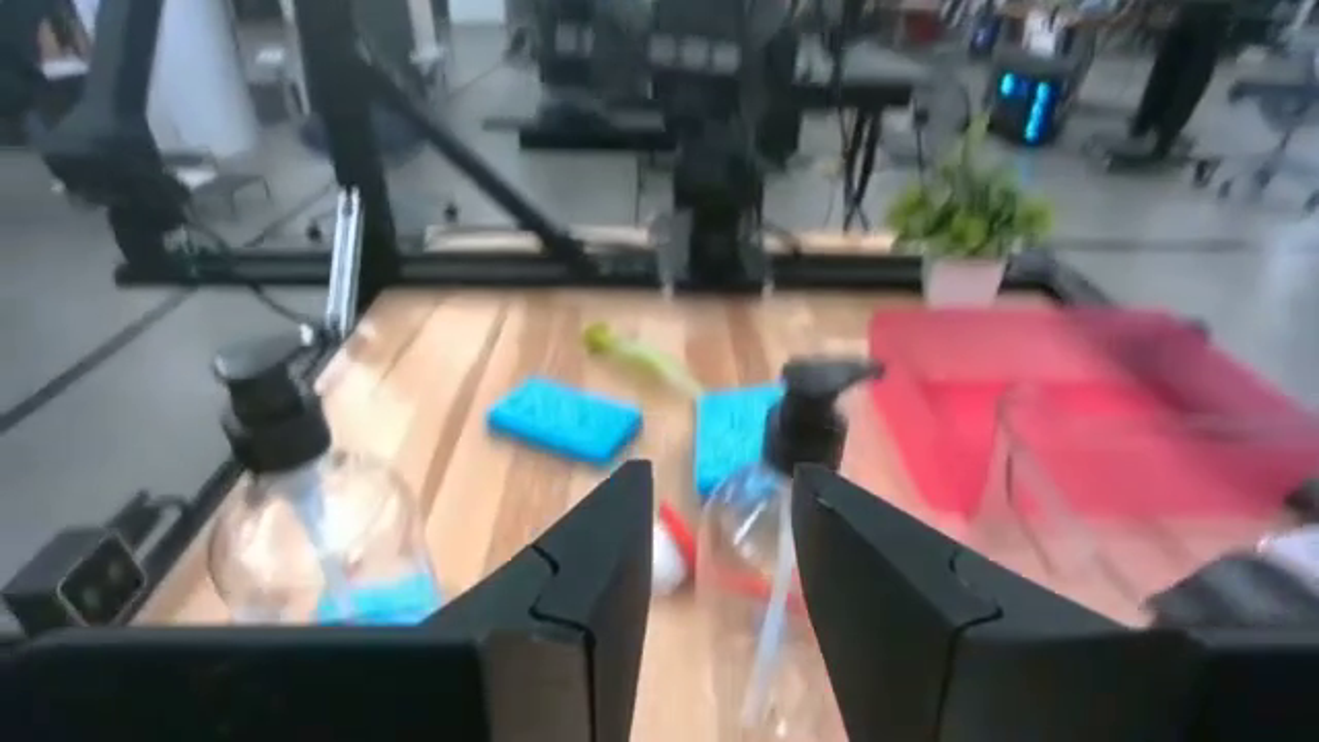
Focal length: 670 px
From one end to the other, the sponge located at column 561, row 419 is roughly 11 cm.
Straight-line distance, the sponge located at column 561, row 419 to the black bottle cap located at column 277, row 429: 30 cm.
The sponge located at column 561, row 419 appears at a camera distance of 50 cm.
Seen from the camera, the black bottle cap located at column 277, row 429 lies at a depth of 21 cm.
